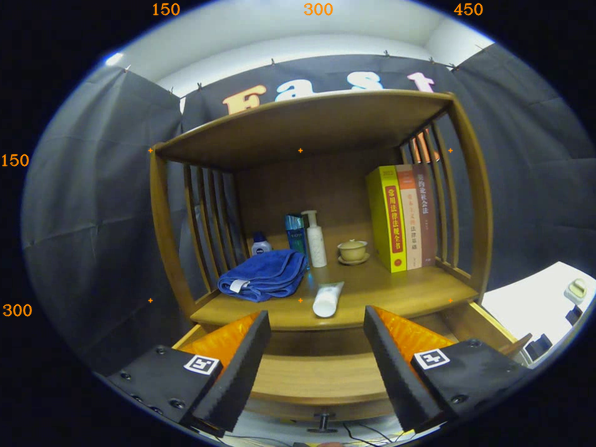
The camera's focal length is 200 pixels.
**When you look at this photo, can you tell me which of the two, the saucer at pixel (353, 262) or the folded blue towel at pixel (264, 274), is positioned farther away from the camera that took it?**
the saucer

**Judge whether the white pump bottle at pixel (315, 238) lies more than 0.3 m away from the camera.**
yes

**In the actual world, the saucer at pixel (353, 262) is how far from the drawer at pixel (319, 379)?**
0.345 m

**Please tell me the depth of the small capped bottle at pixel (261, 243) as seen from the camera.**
0.600 m

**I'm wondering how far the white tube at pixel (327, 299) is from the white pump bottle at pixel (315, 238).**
0.284 m

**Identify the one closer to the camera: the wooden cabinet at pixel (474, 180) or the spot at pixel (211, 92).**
the wooden cabinet at pixel (474, 180)

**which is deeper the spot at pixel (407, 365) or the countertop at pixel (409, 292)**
the countertop at pixel (409, 292)

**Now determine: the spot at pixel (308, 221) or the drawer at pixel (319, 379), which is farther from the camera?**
the spot at pixel (308, 221)

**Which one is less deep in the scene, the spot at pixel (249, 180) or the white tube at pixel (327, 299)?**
the white tube at pixel (327, 299)

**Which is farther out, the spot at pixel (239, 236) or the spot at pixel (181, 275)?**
the spot at pixel (239, 236)

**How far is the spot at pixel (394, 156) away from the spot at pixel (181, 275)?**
0.632 m

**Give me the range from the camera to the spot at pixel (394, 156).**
0.527 m

